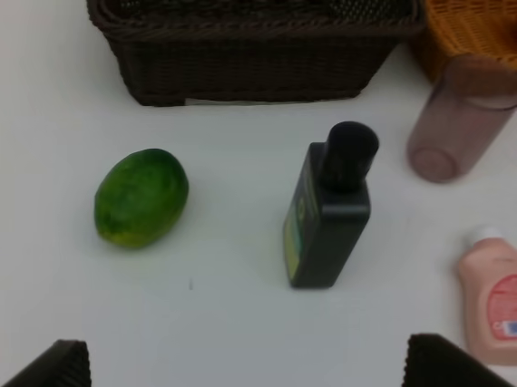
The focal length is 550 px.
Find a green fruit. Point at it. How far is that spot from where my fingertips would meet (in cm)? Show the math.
Where the fingertips would meet: at (246, 354), depth ≈ 12.4 cm
Green fruit: at (141, 197), depth ≈ 38.8 cm
Forward = object depth − fingertip depth = 38.8 − 12.4 = 26.4 cm
Right of the fingertips ≈ -6.7 cm
Down from the fingertips ≈ -4.7 cm
Total distance = √(forward² + right² + down²) = √(26.4² + (-6.7)² + (-4.7)²) = 27.6 cm
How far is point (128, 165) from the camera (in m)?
0.402
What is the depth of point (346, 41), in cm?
47.1
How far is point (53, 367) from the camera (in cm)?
10.5
